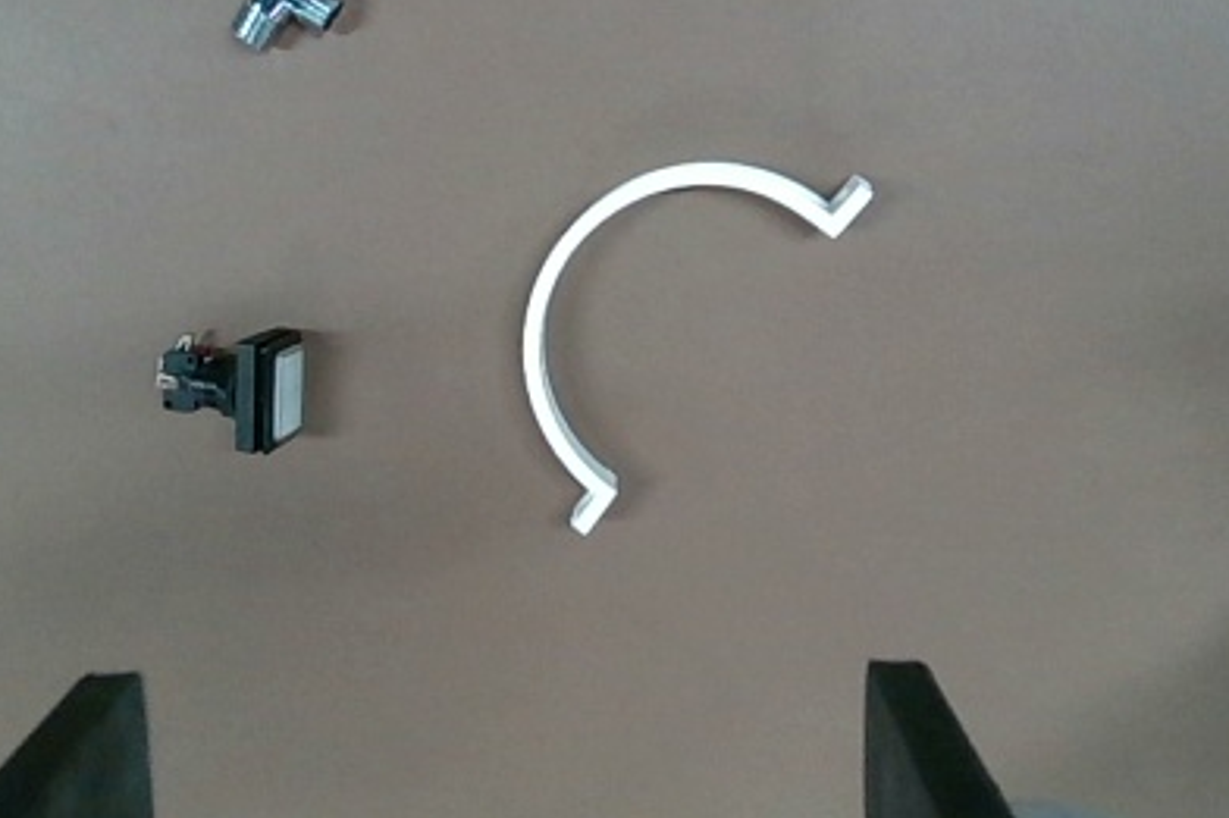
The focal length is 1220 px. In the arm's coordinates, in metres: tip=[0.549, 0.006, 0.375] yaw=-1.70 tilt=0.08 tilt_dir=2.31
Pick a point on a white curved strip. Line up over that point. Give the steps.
White curved strip: pixel (819, 211)
Spot straight below the gripper: (613, 242)
Offset right in the picture ≈ 0.089 m
Offset up in the picture ≈ 0.016 m
Picture right, in the arm's axes = (cos(yaw), sin(yaw)) = (cos(-1.70), sin(-1.70)) = (-0.129, -0.992)
Picture up, in the arm's axes = (-sin(yaw), cos(yaw)) = (0.992, -0.129)
Move = offset right × picture right + offset up × picture up = 0.089 × (-0.129, -0.992) + 0.016 × (0.992, -0.129) = (0.004, -0.090) m
Target = tip + move = (0.549, 0.006) + (0.004, -0.090) = (0.553, -0.084) m
Distance to move = √(0.004² + (-0.090)²) = 0.090 m
Lined up before moving (within 0.02 m)? 0.090 ≥ 0.02, so no
